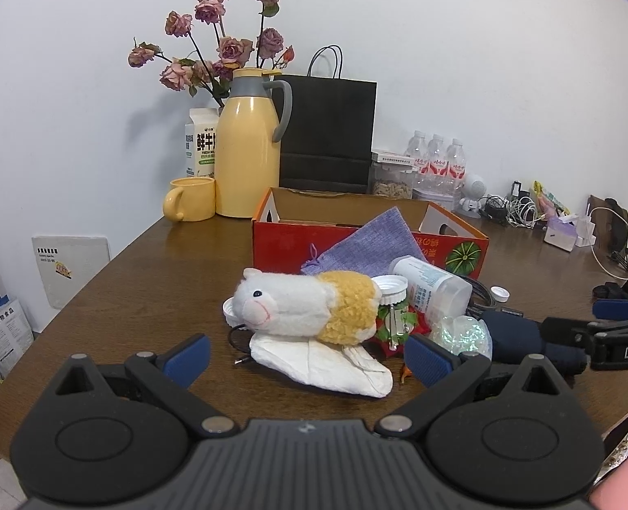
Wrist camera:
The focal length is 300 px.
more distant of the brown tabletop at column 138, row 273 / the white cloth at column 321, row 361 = the brown tabletop
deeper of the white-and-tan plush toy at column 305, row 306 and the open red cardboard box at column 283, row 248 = the open red cardboard box
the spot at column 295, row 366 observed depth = 21.4 centimeters
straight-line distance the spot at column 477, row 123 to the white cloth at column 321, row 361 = 91.2 centimeters
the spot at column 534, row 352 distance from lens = 23.1 centimeters
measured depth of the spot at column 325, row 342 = 24.1 centimeters
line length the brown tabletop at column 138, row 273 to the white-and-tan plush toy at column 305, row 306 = 26.9 centimeters
